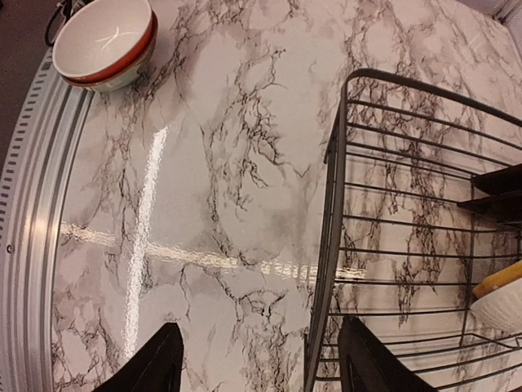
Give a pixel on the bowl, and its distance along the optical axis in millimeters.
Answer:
(102, 42), 255 millimeters

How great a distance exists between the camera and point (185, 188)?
0.27 m

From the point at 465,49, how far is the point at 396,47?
0.15m

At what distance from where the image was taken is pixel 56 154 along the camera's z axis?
0.911 ft

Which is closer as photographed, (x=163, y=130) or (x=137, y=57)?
(x=137, y=57)

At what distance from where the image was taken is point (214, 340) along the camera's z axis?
9.66 inches

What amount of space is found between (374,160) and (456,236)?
0.450 feet

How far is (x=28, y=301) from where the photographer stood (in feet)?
0.80

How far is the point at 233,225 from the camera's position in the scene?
0.877 feet

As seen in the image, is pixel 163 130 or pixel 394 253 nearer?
pixel 394 253

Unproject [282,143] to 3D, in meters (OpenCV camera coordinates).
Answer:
(0.029, -0.052, 0.284)

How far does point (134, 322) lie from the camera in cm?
24.6

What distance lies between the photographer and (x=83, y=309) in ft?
0.81

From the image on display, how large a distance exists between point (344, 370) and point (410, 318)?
0.23m

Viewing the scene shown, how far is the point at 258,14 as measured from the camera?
0.32 m

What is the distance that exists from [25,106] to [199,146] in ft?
0.91

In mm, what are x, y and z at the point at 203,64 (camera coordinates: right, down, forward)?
(-60, -152, 302)
